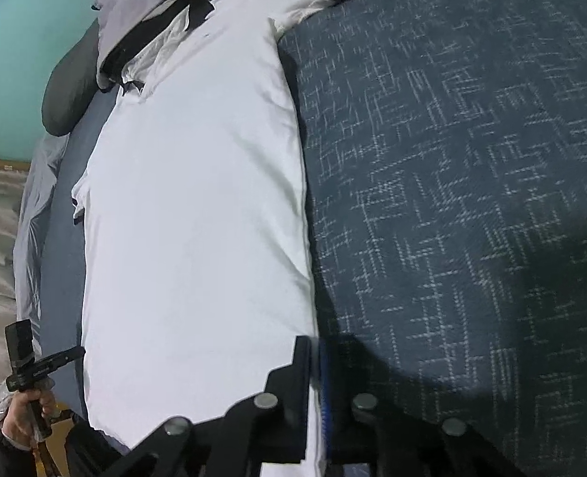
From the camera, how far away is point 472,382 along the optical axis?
8.5 centimetres

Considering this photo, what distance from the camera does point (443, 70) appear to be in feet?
0.402

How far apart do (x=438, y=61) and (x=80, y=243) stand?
0.640 m

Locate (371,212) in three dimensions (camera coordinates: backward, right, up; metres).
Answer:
(-0.131, 0.037, 0.013)

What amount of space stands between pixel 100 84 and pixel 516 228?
0.959m

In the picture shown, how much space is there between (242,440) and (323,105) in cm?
18.1

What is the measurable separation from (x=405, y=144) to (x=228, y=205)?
117 mm

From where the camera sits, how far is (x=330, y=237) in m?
0.143

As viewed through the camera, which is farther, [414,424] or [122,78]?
[122,78]

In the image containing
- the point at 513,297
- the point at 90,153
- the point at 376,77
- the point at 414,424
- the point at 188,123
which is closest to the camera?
the point at 414,424

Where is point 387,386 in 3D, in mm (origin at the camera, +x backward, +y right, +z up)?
(-105, 40, -63)

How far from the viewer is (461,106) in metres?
0.112

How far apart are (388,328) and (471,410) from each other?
0.052 m

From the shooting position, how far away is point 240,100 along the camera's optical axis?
212 millimetres

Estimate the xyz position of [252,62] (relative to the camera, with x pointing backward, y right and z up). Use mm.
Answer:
(-214, -38, 154)

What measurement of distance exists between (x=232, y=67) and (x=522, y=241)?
26.4 cm

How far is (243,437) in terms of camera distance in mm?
60

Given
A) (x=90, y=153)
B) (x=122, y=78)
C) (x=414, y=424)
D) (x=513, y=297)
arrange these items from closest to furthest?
(x=414, y=424) < (x=513, y=297) < (x=122, y=78) < (x=90, y=153)

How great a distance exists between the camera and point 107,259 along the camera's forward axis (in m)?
0.328

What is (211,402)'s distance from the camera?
15.9 cm

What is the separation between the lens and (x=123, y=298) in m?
0.273

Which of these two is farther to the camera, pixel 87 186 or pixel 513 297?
pixel 87 186

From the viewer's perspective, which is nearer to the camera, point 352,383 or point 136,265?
point 352,383
